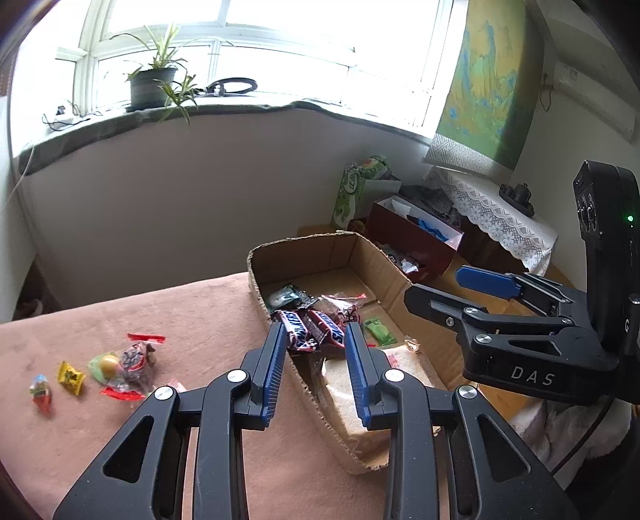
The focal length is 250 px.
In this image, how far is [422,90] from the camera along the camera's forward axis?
4.951ft

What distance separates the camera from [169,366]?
20.9 cm

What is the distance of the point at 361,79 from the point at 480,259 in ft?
4.566

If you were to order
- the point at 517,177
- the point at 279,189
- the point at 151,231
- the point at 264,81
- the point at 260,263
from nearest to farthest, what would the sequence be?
the point at 260,263 < the point at 151,231 < the point at 279,189 < the point at 264,81 < the point at 517,177

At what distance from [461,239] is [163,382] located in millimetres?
838

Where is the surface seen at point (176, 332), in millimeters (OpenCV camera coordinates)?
(-159, 76, 242)

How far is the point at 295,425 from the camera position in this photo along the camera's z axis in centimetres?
19.6

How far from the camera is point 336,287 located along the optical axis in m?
0.342

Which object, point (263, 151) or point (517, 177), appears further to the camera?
point (517, 177)

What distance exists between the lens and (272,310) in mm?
283

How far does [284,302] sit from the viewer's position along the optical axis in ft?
0.946

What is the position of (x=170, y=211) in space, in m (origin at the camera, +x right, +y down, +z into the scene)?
(-0.415, -0.155, 0.607)

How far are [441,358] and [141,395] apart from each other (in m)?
0.318

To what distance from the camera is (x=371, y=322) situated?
0.993 feet

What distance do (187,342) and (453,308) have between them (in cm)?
25.5

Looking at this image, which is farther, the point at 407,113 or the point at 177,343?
the point at 407,113

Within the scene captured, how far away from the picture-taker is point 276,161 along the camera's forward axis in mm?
689
